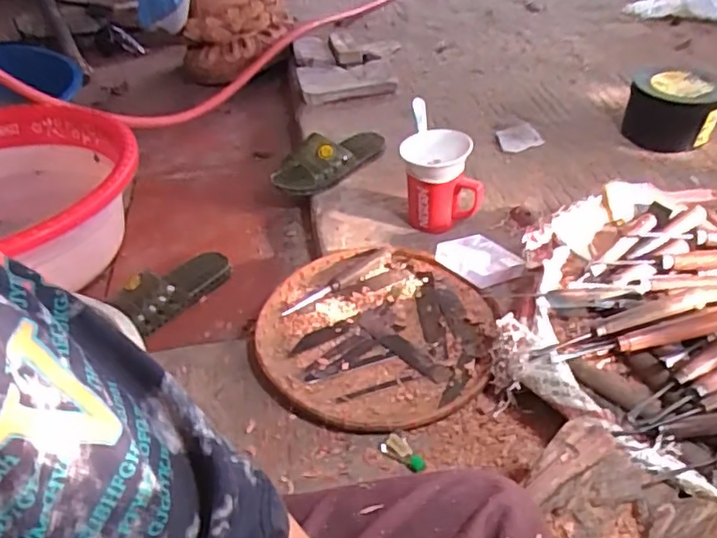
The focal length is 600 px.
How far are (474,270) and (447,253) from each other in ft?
0.175

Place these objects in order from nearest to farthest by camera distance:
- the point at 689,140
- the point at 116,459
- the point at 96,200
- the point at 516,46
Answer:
the point at 116,459 < the point at 96,200 < the point at 689,140 < the point at 516,46

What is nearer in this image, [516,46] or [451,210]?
[451,210]

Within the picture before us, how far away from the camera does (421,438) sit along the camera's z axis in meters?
0.617

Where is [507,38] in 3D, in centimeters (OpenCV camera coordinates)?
(36.2, -55.6, 152.8)

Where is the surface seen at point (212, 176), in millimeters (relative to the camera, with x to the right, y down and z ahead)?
(-278, -175, 1180)

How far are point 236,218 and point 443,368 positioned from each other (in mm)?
518

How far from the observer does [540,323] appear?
0.645 metres

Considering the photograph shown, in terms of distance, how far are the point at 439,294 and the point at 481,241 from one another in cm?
11.2

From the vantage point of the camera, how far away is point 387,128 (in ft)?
3.926

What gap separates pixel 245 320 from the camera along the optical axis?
833 millimetres

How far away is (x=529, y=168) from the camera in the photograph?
103.9cm

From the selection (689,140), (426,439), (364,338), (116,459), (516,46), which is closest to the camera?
(116,459)

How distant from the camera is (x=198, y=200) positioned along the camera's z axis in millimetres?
1110

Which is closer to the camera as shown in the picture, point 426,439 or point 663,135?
point 426,439

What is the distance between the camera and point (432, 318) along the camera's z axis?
750 millimetres

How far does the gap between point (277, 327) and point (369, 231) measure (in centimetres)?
24.7

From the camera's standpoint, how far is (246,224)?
103.3 cm

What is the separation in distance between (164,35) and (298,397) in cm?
119.9

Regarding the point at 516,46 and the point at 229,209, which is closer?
the point at 229,209

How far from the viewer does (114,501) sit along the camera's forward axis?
0.178 m

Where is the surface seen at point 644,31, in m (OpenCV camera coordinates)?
(0.657, -0.541, 1.442)

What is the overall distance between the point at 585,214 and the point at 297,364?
1.308 feet
